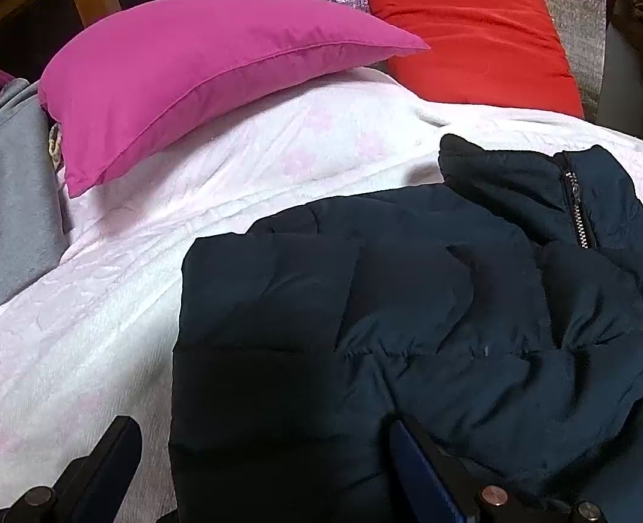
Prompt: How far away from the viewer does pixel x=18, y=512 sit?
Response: 4.4cm

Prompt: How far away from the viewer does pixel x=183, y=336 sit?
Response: 14.9cm

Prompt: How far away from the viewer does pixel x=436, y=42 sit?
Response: 54.3cm

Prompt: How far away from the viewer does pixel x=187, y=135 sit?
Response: 35.6cm

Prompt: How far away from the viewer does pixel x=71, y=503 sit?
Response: 5.3cm

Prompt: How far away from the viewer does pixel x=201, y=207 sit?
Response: 34.3cm

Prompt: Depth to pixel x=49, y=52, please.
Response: 48.8cm

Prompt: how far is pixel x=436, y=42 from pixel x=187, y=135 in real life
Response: 46.4cm

